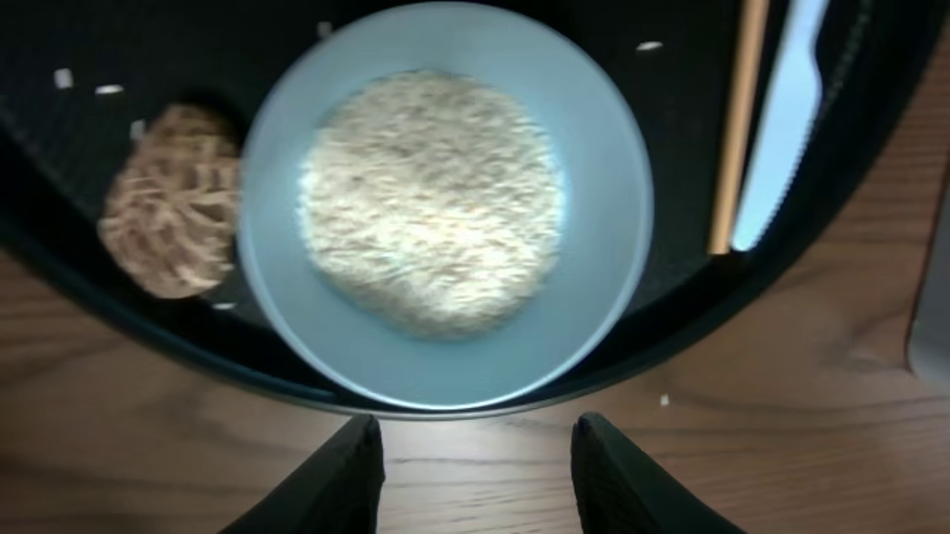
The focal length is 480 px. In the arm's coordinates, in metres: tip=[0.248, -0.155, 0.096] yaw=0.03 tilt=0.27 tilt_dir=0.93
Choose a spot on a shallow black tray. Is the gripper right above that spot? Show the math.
Shallow black tray: at (205, 51)
Spot straight below the gripper: (437, 302)
Offset right in the picture ≈ -0.075 m
Offset up in the picture ≈ 0.086 m
Picture right, in the arm's axes = (cos(yaw), sin(yaw)) = (cos(0.03), sin(0.03)) = (1.000, 0.030)
Picture up, in the arm's axes = (-sin(yaw), cos(yaw)) = (-0.030, 1.000)
Move = offset right × picture right + offset up × picture up = -0.075 × (1.000, 0.030) + 0.086 × (-0.030, 1.000) = (-0.078, 0.084) m
New position = tip + move = (0.248, -0.155) + (-0.078, 0.084) = (0.170, -0.071) m
Distance to move = √((-0.078)² + 0.084²) = 0.115 m
Lined up (within 0.02 m)? 0.115 ≥ 0.02, so no
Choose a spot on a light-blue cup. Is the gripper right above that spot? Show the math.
Light-blue cup: at (572, 91)
Spot straight below the gripper: (437, 302)
Offset right in the picture ≈ 0.040 m
Offset up in the picture ≈ 0.073 m
Picture right, in the arm's axes = (cos(yaw), sin(yaw)) = (cos(0.03), sin(0.03)) = (1.000, 0.030)
Picture up, in the arm's axes = (-sin(yaw), cos(yaw)) = (-0.030, 1.000)
Move = offset right × picture right + offset up × picture up = 0.040 × (1.000, 0.030) + 0.073 × (-0.030, 1.000) = (0.038, 0.074) m
New position = tip + move = (0.248, -0.155) + (0.038, 0.074) = (0.286, -0.081) m
Distance to move = √(0.038² + 0.074²) = 0.083 m
Lined up (within 0.02 m)? 0.083 ≥ 0.02, so no
